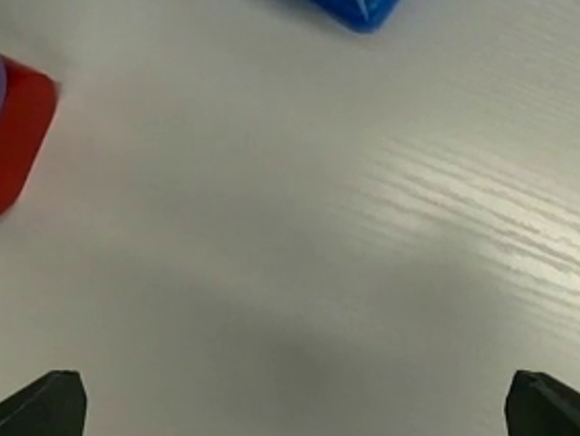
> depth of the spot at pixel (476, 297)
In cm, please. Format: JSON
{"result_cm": 30.3}
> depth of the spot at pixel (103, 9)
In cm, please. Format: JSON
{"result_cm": 33.5}
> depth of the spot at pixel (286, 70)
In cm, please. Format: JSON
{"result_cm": 32.0}
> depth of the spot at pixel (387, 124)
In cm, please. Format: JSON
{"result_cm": 31.2}
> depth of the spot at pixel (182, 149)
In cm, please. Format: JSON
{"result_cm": 32.6}
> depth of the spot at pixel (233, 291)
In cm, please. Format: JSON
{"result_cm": 32.1}
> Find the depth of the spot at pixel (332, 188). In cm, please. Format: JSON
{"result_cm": 31.5}
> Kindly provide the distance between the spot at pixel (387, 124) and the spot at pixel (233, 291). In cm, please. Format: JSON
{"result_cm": 8.8}
